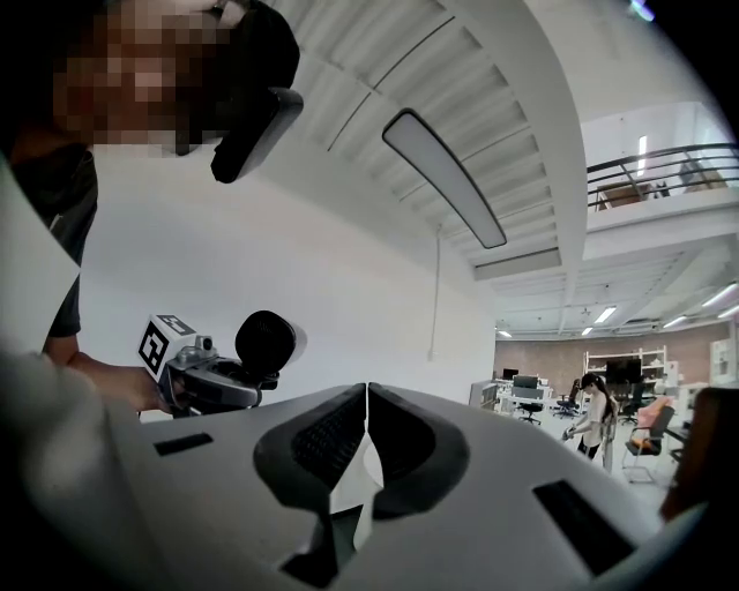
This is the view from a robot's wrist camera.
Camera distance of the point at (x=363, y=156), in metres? roughly 1.080 metres
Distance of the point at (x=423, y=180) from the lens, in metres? roughly 1.196 metres
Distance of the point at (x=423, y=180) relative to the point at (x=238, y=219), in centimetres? roughly 129.3 centimetres
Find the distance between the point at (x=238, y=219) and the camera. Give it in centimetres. roughly 60.7 centimetres
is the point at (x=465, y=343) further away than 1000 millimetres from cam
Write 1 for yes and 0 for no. 1
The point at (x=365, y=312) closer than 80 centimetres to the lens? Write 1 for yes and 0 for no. 0
